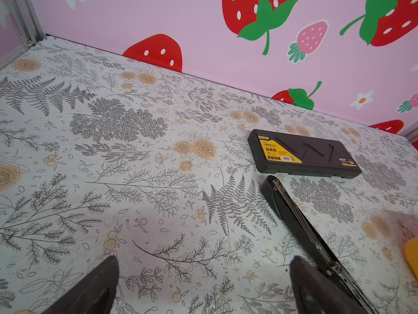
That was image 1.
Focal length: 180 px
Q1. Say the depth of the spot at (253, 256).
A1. Somewhere near 0.237m.

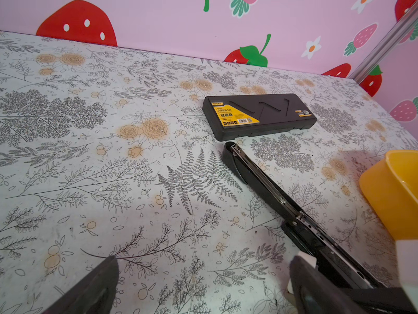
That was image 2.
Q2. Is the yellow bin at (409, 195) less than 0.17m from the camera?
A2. no

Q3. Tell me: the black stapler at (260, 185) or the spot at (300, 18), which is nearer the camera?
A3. The black stapler at (260, 185) is the nearer one.

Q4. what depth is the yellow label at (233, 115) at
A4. Looks like 0.327m.

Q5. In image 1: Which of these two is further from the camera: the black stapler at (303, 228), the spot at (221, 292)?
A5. The black stapler at (303, 228), it's more distant.

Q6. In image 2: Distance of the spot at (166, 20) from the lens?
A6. I'd say 0.426m.

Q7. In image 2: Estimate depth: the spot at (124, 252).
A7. Around 0.187m.

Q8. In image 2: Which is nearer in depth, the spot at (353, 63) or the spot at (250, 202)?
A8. The spot at (250, 202), I think.

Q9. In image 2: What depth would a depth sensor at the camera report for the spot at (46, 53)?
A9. Its depth is about 0.334m.

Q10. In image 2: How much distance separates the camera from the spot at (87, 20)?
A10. Estimated at 0.387m.

